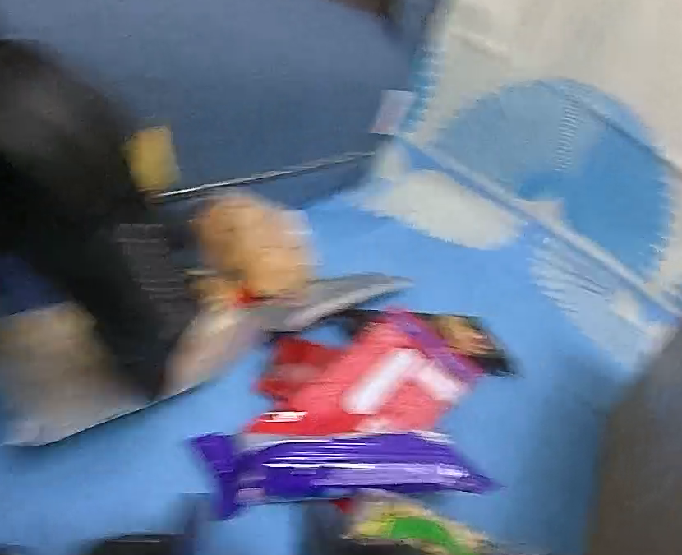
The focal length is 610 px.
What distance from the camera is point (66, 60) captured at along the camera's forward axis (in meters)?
0.229

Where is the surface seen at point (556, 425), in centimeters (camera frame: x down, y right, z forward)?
(9.1, 14.2, 37.3)

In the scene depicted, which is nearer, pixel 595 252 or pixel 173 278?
pixel 173 278

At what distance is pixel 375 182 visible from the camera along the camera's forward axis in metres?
0.632

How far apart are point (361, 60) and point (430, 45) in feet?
0.517

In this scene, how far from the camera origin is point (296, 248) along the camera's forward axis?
14.02 inches

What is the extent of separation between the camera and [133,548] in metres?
0.085

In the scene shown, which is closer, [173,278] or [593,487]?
[173,278]

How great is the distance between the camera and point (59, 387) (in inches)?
6.83

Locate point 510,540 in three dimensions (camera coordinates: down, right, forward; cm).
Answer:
(12.1, 8.4, 26.5)

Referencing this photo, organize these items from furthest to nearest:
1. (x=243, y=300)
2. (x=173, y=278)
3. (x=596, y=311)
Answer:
(x=596, y=311), (x=243, y=300), (x=173, y=278)

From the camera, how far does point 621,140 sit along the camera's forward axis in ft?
1.972

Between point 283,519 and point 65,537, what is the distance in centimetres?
8.4

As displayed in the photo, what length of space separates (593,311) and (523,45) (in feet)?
0.955

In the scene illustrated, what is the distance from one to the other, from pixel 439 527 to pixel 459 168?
0.508 meters

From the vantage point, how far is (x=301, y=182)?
0.511 meters

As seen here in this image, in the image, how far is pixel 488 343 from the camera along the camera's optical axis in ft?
1.270

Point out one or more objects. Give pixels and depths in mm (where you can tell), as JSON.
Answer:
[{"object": "red pack", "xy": [362, 384], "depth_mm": 286}, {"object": "green-labelled pouch", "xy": [420, 532]}, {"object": "purple bar", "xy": [338, 470], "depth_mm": 222}]
